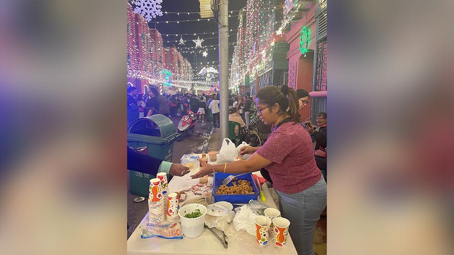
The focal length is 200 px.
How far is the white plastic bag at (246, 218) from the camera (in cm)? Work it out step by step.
Endpoints: (246, 204), (246, 232)
Physical size ~ 17.3 cm
Size in pixels = 232 - 204 = 28 px
Distance from the camera = focal length * physical size / size in pixels = 200 * 17.3 / 28 = 123.6 cm
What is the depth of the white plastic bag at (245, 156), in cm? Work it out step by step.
Endpoints: (242, 141), (246, 158)
Physical size ~ 20.3 cm
Size in pixels = sqrt((246 - 242)**2 + (158 - 141)**2) = 17 px
Distance from the camera = focal length * physical size / size in pixels = 200 * 20.3 / 17 = 238.8 cm
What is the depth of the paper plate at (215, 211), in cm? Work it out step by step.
Endpoints: (206, 208), (228, 212)
Physical size ~ 15.0 cm
Size in pixels = sqrt((228 - 206)**2 + (212 - 208)**2) = 22 px
Distance from the camera = focal length * physical size / size in pixels = 200 * 15.0 / 22 = 136.4 cm
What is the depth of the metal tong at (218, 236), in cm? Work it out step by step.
Endpoints: (204, 225), (226, 248)
Physical size ~ 18.3 cm
Size in pixels = sqrt((226 - 204)**2 + (248 - 225)**2) = 32 px
Distance from the camera = focal length * physical size / size in pixels = 200 * 18.3 / 32 = 114.4 cm
